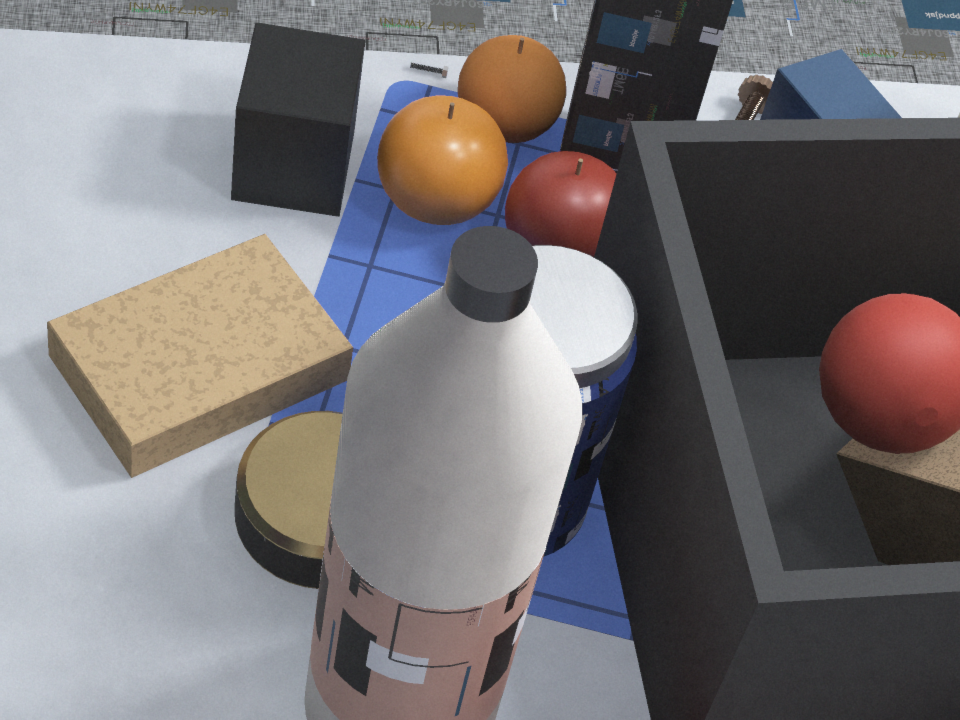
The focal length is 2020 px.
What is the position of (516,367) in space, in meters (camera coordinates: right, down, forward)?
(0.013, 0.003, 0.705)

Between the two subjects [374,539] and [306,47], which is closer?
[374,539]

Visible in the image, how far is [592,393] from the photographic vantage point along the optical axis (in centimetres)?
88.3

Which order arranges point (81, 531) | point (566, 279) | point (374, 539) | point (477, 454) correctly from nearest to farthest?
point (477, 454), point (374, 539), point (566, 279), point (81, 531)

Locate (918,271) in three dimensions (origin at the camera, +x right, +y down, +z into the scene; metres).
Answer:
(0.225, -0.045, 1.039)

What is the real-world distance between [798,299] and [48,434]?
0.39m

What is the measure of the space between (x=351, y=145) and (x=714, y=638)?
1.342 feet

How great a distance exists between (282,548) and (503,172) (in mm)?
264

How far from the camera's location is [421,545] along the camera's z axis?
0.75 m

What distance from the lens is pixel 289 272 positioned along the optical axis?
104.0 cm

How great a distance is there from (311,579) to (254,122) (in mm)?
254

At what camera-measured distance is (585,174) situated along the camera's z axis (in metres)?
1.06

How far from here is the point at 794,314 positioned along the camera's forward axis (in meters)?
1.05

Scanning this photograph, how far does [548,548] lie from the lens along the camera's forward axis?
0.97 metres

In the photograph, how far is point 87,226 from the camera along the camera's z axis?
1.08 metres

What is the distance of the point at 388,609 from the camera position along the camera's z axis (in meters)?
0.79

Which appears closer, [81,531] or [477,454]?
[477,454]
